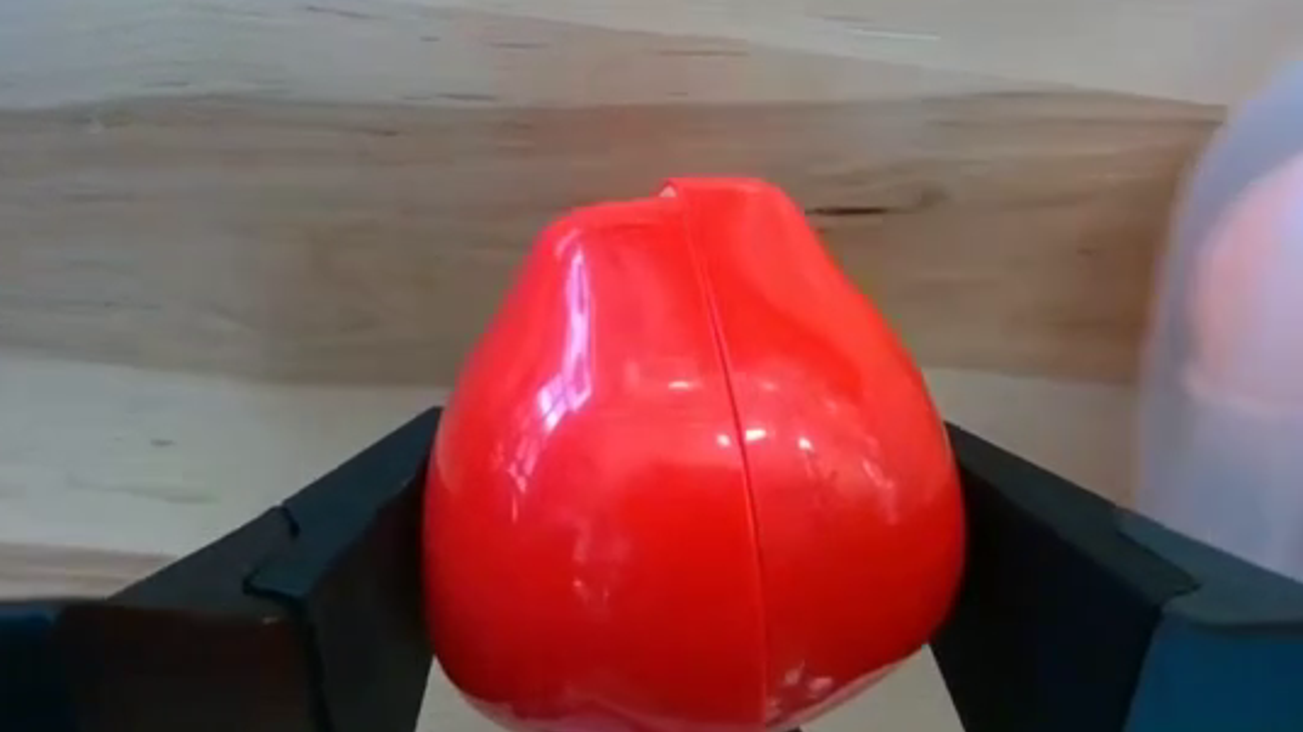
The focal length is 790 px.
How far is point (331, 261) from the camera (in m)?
0.113
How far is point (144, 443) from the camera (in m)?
0.120
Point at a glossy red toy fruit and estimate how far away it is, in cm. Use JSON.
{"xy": [694, 497], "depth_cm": 6.8}
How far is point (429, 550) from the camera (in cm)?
7.8
